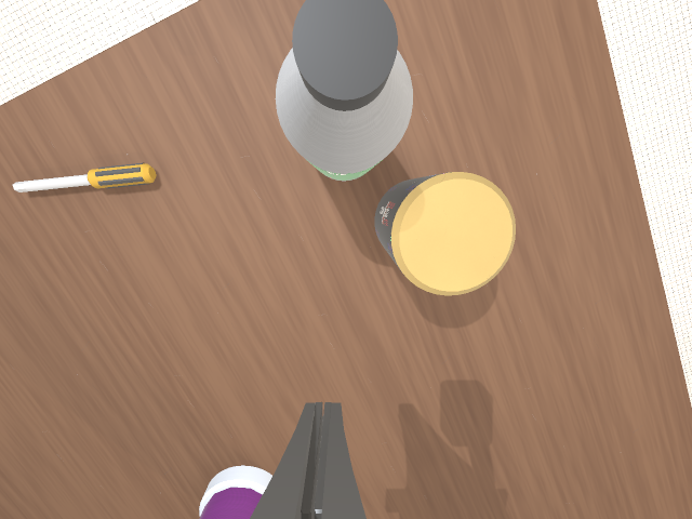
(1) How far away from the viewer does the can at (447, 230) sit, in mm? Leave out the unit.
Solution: 180
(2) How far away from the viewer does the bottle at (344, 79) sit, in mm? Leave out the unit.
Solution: 90
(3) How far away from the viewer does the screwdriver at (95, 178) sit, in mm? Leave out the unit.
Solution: 262
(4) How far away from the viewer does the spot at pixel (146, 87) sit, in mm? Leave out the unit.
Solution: 263
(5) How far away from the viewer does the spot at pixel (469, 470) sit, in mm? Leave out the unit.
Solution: 349
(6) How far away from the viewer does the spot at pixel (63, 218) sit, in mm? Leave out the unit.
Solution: 286
